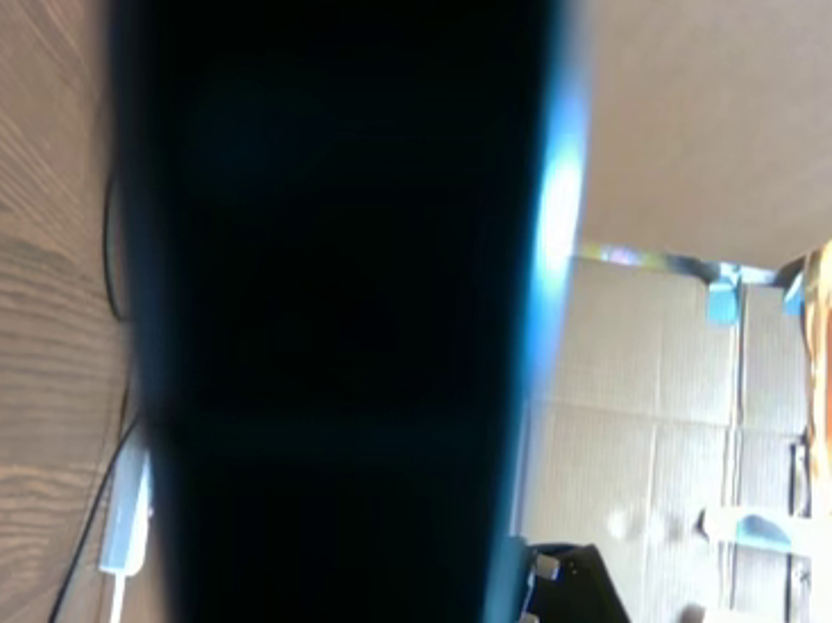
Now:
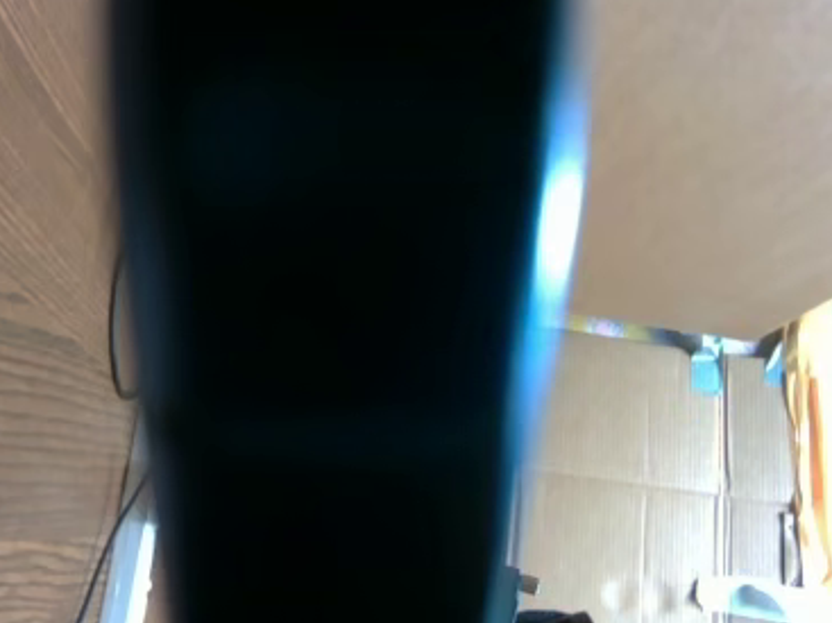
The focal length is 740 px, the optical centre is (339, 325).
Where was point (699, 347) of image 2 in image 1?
[717, 276]
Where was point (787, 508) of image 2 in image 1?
[799, 440]
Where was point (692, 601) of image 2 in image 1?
[699, 531]
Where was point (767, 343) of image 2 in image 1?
[787, 272]
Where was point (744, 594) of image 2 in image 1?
[751, 524]
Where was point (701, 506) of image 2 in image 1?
[712, 438]
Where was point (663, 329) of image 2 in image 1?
[680, 257]
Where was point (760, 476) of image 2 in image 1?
[773, 408]
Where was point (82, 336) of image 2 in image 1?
[74, 252]
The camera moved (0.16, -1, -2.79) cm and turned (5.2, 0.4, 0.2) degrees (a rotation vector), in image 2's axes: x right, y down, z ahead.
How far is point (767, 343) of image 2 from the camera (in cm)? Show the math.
Same point in image 1: (787, 272)
Lens distortion: small
With the camera's turn undone = (787, 272) rotated by (-5.2, -0.4, -0.2) degrees = (779, 338)
Shift in x = 779 - 767 = 12 px
Pixels from centre = 779 - 339 = 440 px
Depth = (focal length × move right - pixels from centre × move ahead) / shift = (740 × 0.16 - 440 × (-2.79)) / 12 = (118.4 - (-1227.6)) / 12 = 1346 / 12 = 112.2 cm
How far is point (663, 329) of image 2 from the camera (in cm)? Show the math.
Same point in image 1: (680, 257)
Lens distortion: small
With the camera's turn undone = (680, 257) rotated by (-5.2, -0.4, -0.2) degrees = (672, 323)
Shift in x = 672 - 663 = 9 px, too small to triangulate
Estimated depth ≈ 112.2 cm
